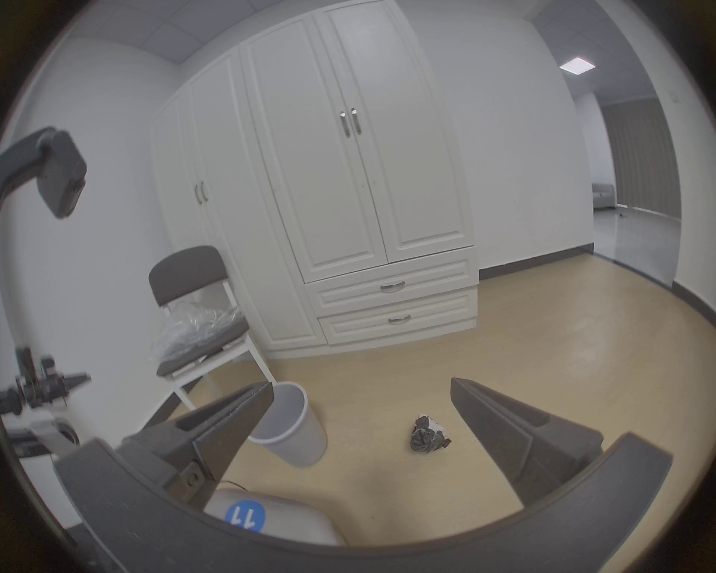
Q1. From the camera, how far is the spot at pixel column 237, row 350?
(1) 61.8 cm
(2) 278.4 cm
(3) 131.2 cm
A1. 1

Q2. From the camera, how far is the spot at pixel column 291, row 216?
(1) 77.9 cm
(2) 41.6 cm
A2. 1

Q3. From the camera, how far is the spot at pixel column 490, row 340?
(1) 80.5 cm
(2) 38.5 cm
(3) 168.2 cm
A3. 1

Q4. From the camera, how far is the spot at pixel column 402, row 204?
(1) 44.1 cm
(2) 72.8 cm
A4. 2

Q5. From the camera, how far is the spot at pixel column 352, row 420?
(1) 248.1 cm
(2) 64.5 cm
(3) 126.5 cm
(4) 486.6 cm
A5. 2

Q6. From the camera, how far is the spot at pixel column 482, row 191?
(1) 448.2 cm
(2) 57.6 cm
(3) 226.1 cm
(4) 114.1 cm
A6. 4

